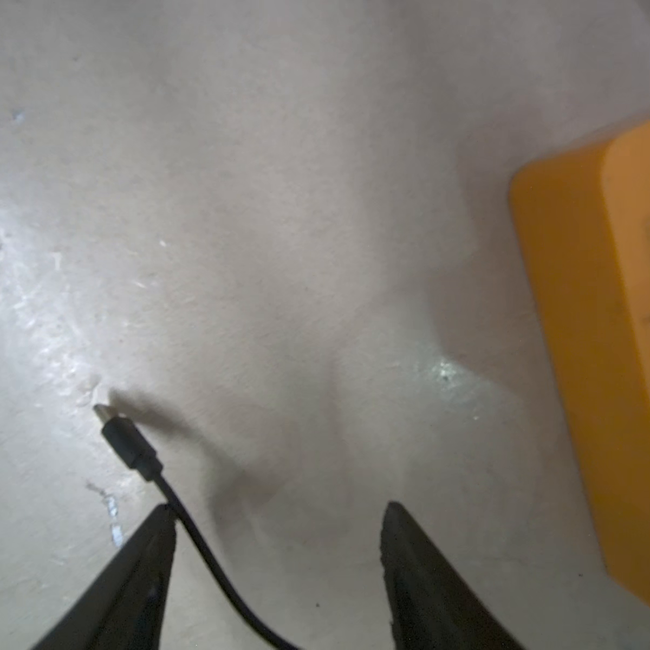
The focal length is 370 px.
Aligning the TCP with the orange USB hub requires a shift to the right.
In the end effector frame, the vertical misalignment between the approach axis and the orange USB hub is seven centimetres up.
